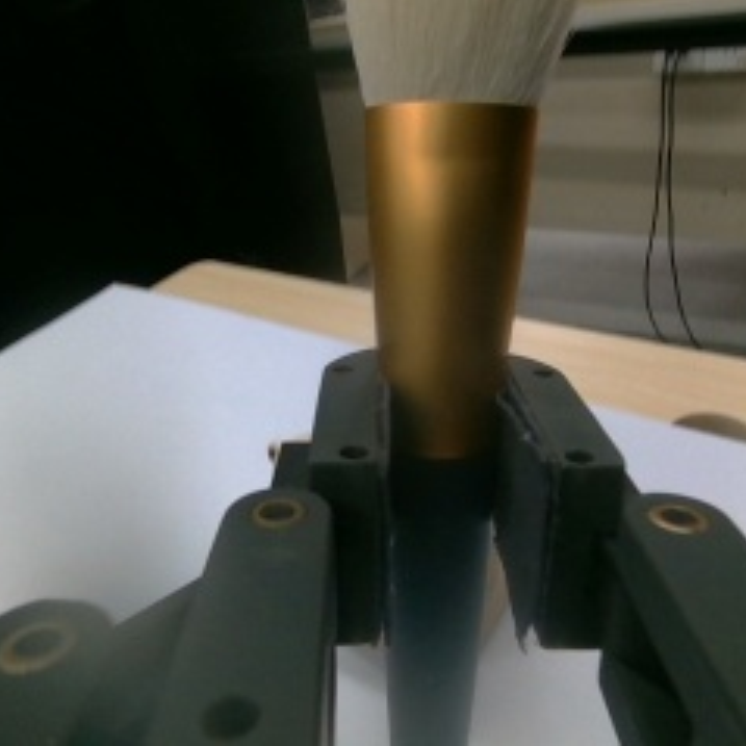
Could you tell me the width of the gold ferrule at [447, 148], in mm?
16 millimetres

